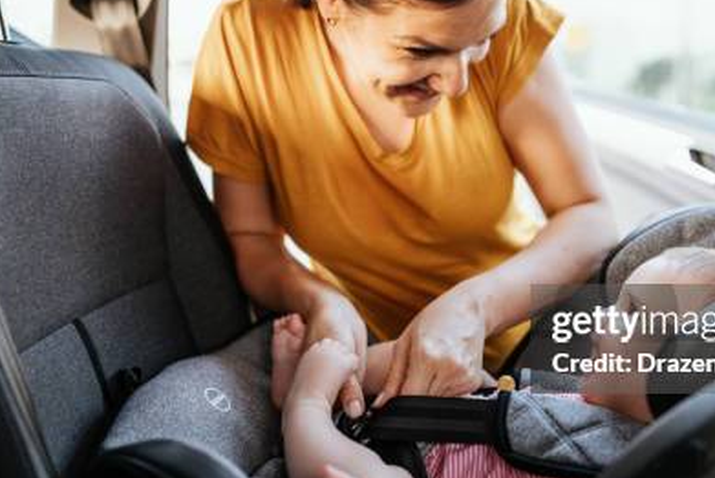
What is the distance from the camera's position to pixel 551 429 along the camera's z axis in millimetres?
890

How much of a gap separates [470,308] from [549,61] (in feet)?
1.29

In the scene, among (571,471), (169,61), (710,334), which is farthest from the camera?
(169,61)

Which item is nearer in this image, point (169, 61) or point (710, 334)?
point (710, 334)

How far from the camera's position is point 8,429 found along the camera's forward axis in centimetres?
82

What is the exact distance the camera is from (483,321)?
3.62 feet

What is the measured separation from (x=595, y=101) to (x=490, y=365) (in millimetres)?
1497

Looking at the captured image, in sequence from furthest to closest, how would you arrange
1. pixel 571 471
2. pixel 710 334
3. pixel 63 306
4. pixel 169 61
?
1. pixel 169 61
2. pixel 63 306
3. pixel 571 471
4. pixel 710 334

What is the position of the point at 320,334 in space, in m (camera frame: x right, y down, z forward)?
(-0.05, 0.12, 1.09)

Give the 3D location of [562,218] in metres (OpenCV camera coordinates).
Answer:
(0.30, -0.03, 1.22)

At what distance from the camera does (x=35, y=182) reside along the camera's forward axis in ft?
3.35

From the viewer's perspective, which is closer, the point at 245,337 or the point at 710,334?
the point at 710,334

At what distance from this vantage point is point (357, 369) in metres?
1.04

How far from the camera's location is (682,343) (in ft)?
2.37

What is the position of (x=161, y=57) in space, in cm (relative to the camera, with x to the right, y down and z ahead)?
(-35, -33, 158)

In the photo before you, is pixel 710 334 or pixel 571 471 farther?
pixel 571 471

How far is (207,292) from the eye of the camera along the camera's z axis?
1296 millimetres

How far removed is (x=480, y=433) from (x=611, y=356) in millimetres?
162

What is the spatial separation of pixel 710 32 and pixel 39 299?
2179mm

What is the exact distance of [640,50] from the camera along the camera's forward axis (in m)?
2.34

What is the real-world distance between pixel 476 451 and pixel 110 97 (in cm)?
68

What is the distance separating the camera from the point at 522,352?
119 cm

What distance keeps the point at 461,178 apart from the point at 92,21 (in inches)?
31.3
